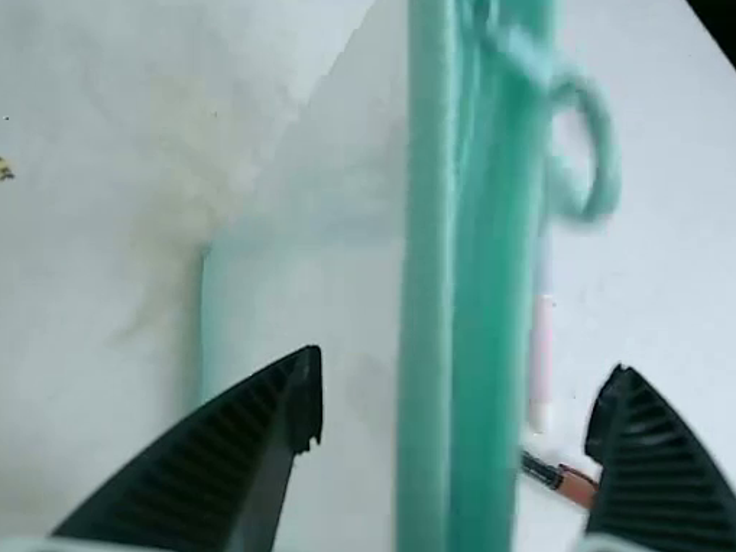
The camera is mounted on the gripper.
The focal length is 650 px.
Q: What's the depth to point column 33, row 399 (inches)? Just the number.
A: 10
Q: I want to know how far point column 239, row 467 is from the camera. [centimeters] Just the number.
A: 10
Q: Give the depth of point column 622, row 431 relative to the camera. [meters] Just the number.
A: 0.10
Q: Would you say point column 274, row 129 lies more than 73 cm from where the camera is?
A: no
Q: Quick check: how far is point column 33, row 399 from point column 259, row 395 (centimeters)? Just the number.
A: 18
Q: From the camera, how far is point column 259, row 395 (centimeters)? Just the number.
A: 12
